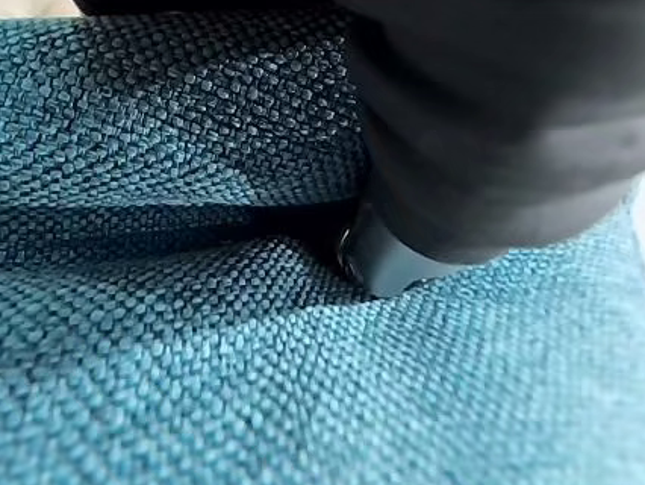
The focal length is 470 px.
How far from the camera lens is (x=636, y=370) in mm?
108

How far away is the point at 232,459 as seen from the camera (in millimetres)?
70

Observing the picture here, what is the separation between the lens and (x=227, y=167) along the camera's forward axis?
0.252 feet

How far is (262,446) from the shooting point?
72 millimetres

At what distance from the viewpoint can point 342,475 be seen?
2.92 inches

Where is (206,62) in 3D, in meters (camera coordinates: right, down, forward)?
(-0.018, -0.028, 0.073)

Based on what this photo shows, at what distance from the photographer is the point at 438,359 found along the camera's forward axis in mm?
88

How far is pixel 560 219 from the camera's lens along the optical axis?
7.0 cm

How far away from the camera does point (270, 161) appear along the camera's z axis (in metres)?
0.08

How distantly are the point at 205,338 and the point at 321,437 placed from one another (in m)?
0.02

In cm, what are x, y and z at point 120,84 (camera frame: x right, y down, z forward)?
(-3.1, -2.5, 7.2)

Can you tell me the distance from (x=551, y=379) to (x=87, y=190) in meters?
0.09

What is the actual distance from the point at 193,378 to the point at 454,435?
46 millimetres

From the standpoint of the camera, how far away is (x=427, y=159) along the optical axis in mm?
68

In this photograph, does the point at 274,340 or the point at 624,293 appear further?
the point at 624,293

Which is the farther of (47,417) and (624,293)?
(624,293)

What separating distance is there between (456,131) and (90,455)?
0.07m

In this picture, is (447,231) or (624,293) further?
(624,293)

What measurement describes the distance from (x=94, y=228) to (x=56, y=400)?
0.03 meters

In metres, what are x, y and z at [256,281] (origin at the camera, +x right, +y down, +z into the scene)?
(-0.011, 0.006, 0.078)

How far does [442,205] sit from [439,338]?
30mm
